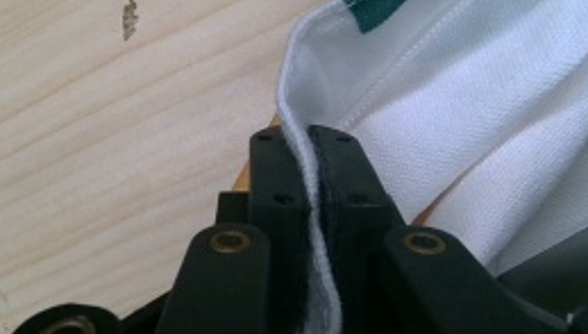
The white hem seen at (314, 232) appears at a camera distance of 8.9 centimetres.
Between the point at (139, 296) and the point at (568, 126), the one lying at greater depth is the point at (139, 296).
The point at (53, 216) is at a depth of 16.5 centimetres.
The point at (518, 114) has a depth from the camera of 11.4 centimetres.
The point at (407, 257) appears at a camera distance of 7.3 centimetres.
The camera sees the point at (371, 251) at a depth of 8.4 centimetres.
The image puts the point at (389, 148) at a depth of 12.4 centimetres.
